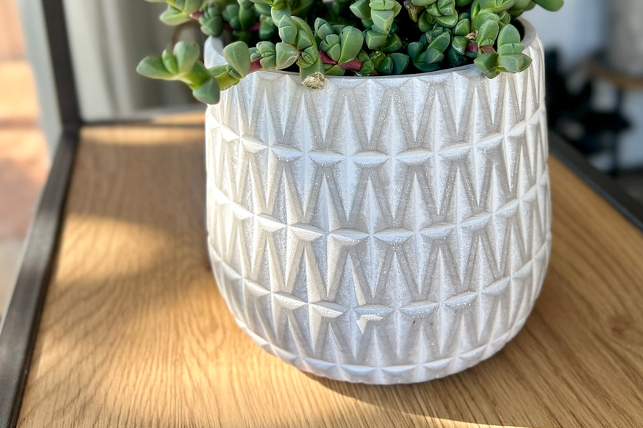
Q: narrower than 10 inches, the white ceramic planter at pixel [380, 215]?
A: Yes
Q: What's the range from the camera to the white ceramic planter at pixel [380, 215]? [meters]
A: It's about 0.448 meters away.
